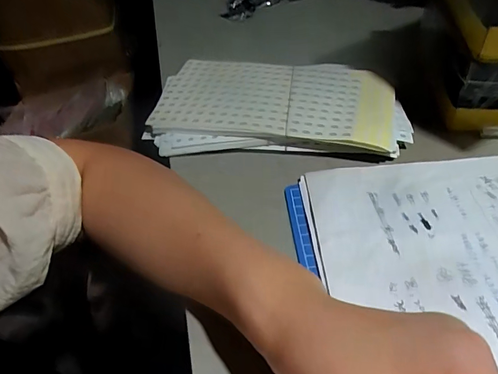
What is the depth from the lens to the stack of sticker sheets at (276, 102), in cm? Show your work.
Edge pixels: (145, 124), (412, 126)
True size across the view ~ 27.8 cm
Apparent size = sqrt((412 - 145)**2 + (126 - 124)**2) = 267 px
Focal length ~ 390 px
Distance from the camera = focal length * true size / apparent size = 390 * 27.8 / 267 = 40.6 cm
